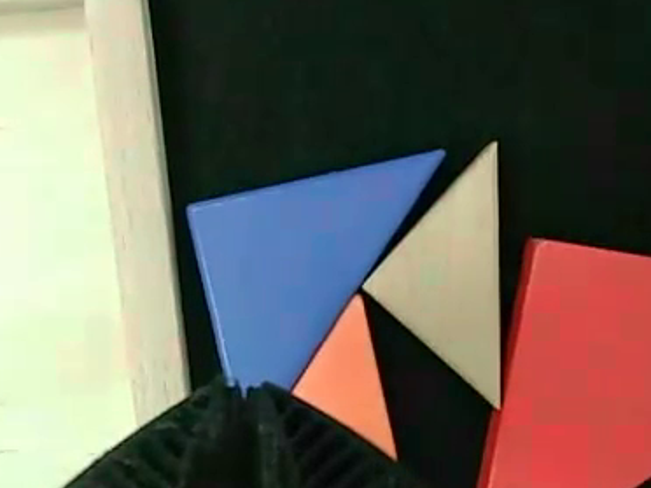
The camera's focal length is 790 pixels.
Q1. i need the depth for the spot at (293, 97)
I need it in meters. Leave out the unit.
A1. 0.150

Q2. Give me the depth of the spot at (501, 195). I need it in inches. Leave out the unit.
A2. 6.0

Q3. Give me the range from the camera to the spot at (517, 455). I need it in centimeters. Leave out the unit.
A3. 14.8

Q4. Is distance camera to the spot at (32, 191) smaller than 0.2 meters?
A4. Yes.

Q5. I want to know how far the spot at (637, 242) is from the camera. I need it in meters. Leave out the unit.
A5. 0.152

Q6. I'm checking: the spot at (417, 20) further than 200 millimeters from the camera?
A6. No.

